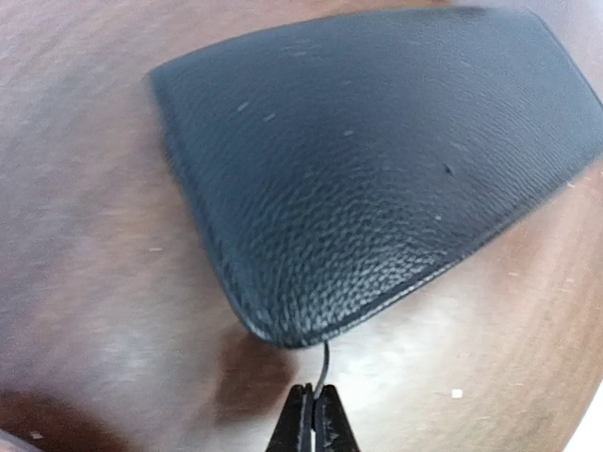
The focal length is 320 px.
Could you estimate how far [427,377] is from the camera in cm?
12.4

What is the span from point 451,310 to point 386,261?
0.063 m

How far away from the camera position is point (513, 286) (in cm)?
13.8

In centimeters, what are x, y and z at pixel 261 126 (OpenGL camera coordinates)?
(-1.5, 3.3, -9.3)

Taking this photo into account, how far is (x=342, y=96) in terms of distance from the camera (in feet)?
0.325

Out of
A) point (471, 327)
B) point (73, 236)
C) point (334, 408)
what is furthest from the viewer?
point (471, 327)

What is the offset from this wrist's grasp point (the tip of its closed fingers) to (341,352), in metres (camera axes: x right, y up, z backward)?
(0.011, 0.008, -0.024)

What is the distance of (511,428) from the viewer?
0.136 m

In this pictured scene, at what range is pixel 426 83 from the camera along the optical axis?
0.108 metres

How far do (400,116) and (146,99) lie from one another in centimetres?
9.7

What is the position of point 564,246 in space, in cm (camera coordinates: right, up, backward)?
(15.7, -0.7, -15.1)

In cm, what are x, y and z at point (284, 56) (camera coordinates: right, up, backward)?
(-0.9, 6.3, -9.9)

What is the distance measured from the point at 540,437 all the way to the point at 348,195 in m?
0.210

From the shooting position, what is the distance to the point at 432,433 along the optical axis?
0.407ft

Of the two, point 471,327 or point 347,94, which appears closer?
point 347,94

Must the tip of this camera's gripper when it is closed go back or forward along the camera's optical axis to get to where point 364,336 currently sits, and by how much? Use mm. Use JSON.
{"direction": "forward", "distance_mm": 26}

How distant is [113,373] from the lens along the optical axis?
97 mm

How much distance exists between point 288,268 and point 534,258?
141 millimetres

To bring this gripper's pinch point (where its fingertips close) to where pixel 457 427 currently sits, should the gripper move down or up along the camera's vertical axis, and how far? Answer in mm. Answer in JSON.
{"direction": "down", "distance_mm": 43}

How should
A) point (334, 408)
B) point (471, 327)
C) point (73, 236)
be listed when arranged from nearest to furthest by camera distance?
point (334, 408) < point (73, 236) < point (471, 327)

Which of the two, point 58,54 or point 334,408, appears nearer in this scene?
point 334,408

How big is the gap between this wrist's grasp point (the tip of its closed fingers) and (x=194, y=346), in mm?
46

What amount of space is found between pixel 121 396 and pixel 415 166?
0.450 feet

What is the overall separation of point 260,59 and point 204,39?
0.128 ft

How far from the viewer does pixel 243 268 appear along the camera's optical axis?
0.086 m

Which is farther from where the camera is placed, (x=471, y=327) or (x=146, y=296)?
(x=471, y=327)

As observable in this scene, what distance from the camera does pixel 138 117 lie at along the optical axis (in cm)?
10.5
